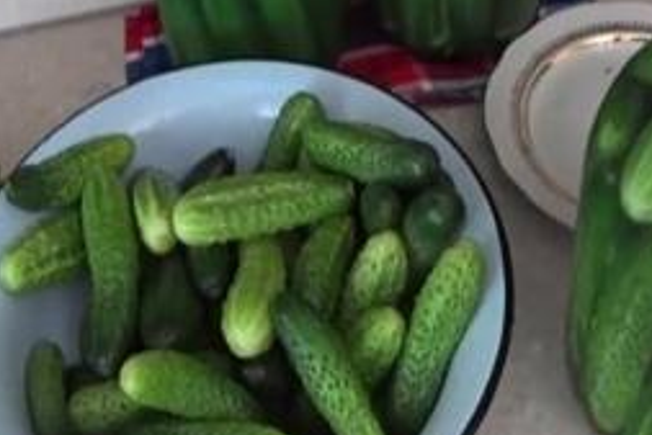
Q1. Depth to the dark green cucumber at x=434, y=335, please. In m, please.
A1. 0.821 metres

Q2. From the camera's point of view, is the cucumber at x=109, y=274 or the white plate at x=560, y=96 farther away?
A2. the white plate

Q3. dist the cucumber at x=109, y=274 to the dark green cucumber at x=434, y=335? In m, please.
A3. 0.171 metres

